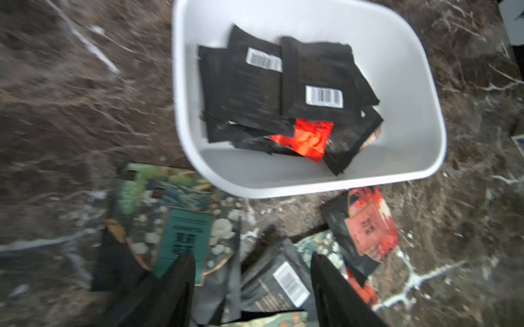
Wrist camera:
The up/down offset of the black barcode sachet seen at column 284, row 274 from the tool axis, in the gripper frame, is 7.6 centimetres down.
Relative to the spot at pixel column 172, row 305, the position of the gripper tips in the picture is higher.
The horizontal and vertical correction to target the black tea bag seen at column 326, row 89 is 6.4 centimetres to the right and 6.5 centimetres up.
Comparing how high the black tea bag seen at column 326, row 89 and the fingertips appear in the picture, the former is higher.
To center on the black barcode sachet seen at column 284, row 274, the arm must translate right.
